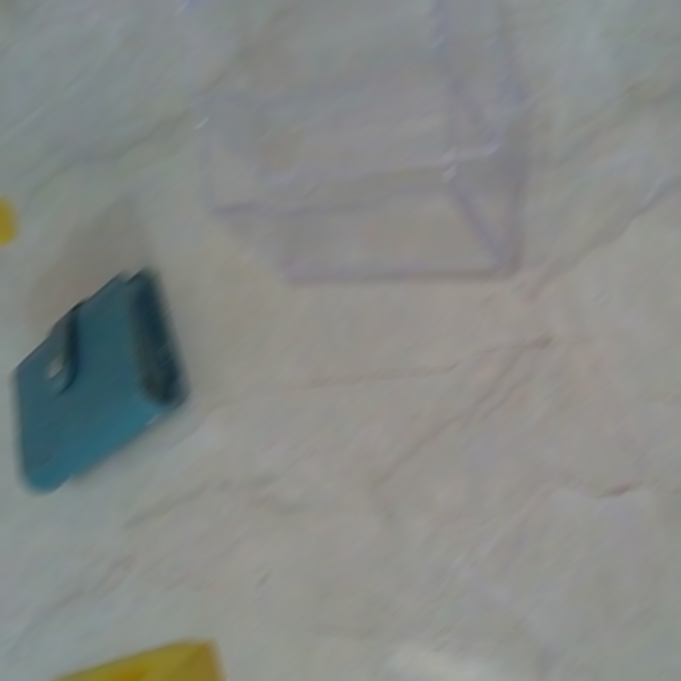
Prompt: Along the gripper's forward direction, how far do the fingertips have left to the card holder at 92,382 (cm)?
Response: 22.1

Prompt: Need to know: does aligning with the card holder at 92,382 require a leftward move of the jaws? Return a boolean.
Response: true

